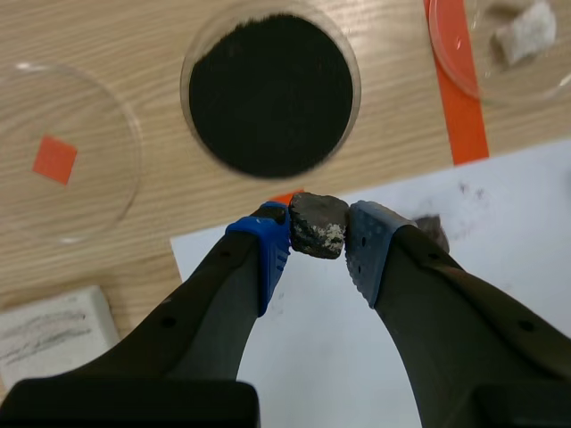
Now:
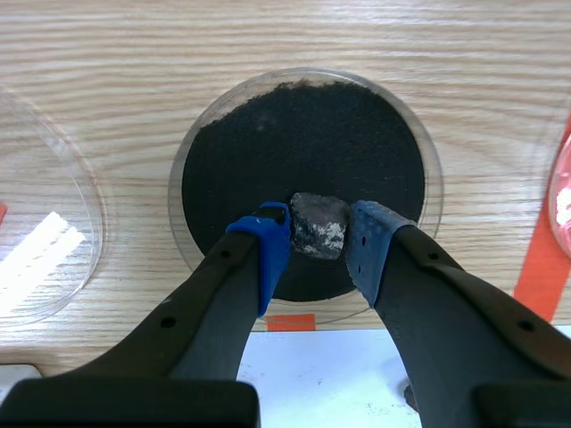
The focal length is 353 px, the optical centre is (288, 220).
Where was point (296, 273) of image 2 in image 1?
[280, 151]
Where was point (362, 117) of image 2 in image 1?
[293, 31]
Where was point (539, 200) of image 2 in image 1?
[432, 60]
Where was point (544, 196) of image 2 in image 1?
[434, 57]
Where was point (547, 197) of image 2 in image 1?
[436, 57]
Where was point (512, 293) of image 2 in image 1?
[447, 136]
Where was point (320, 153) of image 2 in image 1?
[273, 60]
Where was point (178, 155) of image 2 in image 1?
[185, 84]
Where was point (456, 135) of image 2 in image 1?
[357, 30]
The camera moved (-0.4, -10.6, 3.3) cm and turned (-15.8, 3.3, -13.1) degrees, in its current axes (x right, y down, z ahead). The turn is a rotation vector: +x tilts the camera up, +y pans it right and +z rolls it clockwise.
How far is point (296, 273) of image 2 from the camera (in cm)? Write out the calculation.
Match in image 1: (280, 151)
Lens distortion: small
Without the rotation = (280, 151) rotated by (15.8, -3.3, 13.1) degrees = (287, 39)
Shift in y = 39 - 273 = -234 px
Pixels from centre = 39 - 220 = -181 px
Depth = (focal length * move down - pixels from centre * move ahead) / shift = (353 * (-10.6) - (-181) * 3.3) / (-234) = (-3741.8 - (-597.3)) / (-234) = -3144.5 / (-234) = 13.4 cm
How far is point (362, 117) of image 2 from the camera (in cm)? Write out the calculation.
Match in image 1: (293, 31)
Lens distortion: small
Without the rotation = (293, 31) rotated by (15.8, -3.3, 13.1) degrees = (336, -113)
Shift in y = -113 - 117 = -230 px
Pixels from centre = -113 - 220 = -333 px
Depth = (focal length * move down - pixels from centre * move ahead) / shift = (353 * (-10.6) - (-333) * 3.3) / (-230) = (-3741.8 - (-1098.9)) / (-230) = -2642.9 / (-230) = 11.5 cm
